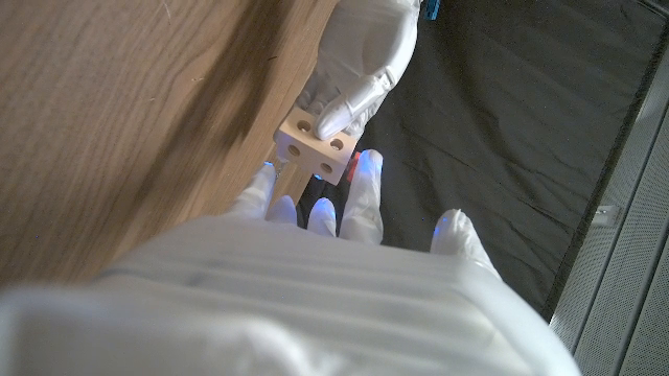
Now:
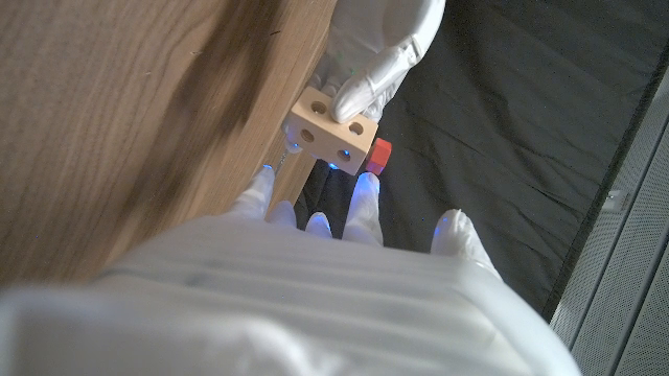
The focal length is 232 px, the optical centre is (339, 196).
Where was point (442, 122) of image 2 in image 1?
[435, 138]
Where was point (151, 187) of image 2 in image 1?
[150, 201]
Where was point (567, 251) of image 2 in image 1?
[558, 265]
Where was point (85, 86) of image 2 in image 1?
[95, 112]
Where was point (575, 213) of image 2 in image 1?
[565, 228]
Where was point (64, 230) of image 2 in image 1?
[67, 242]
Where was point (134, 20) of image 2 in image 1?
[142, 54]
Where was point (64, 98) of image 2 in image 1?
[76, 124]
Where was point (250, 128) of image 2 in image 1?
[247, 145]
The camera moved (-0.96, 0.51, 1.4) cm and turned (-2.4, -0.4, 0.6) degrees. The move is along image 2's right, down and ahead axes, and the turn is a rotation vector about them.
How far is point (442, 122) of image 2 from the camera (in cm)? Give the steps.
Same point in image 1: (435, 138)
Lens distortion: small
With the camera's turn undone = (435, 138) rotated by (2.4, 0.4, -0.6) degrees = (437, 126)
Shift in x = 437 - 442 = -5 px, too small to triangulate
Depth by eye ≈ 72.5 cm
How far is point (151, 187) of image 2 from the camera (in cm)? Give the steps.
Same point in image 1: (150, 201)
Lens distortion: small
With the camera's turn undone = (150, 201) rotated by (2.4, 0.4, -0.6) degrees = (153, 193)
Shift in y = 193 - 187 = 6 px, too small to triangulate
Depth by eye ≈ 21.6 cm
